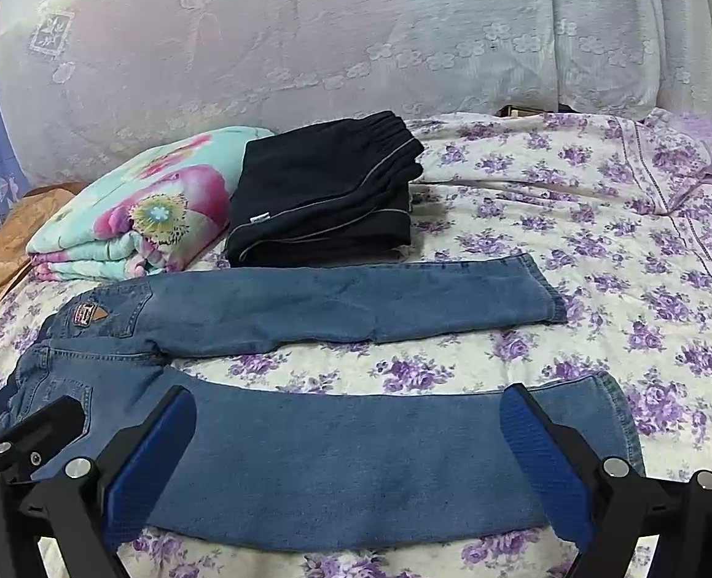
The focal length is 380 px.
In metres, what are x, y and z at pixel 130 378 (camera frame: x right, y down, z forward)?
(-0.231, 0.094, 0.331)

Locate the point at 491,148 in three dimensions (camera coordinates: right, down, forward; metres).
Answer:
(0.236, -0.243, 0.596)

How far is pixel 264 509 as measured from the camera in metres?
0.23

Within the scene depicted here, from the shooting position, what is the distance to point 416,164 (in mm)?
448

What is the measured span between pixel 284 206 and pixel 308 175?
58mm

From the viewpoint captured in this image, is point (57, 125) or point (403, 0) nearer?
point (403, 0)

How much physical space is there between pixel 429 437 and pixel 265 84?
74.5 cm

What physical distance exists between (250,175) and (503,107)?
48.1 cm

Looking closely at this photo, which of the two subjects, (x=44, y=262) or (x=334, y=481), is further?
(x=44, y=262)

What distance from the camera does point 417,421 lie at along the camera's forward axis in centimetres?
27.1

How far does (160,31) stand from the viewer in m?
0.62

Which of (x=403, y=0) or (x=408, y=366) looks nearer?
(x=408, y=366)

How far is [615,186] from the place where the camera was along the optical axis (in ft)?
1.71

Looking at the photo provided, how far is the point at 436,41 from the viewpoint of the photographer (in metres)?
0.58

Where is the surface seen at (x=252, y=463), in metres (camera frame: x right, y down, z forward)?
(-0.078, 0.134, 0.261)

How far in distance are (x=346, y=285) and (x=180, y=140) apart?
0.62 m

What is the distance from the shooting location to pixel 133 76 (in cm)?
68.3

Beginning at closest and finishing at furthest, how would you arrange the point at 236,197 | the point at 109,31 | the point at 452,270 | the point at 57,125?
the point at 452,270, the point at 236,197, the point at 109,31, the point at 57,125

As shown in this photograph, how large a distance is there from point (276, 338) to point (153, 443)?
0.979 ft

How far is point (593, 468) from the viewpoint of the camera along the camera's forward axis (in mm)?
69

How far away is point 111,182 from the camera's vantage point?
0.64 metres

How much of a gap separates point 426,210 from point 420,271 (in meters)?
0.18

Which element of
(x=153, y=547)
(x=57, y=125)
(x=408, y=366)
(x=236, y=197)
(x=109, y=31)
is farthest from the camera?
(x=57, y=125)
